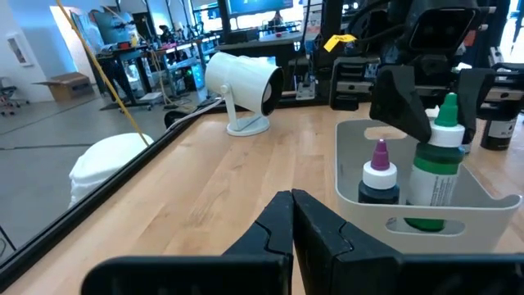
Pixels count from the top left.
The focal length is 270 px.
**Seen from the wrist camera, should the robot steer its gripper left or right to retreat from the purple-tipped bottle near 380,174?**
left

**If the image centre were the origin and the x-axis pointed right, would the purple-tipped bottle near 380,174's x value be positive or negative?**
positive

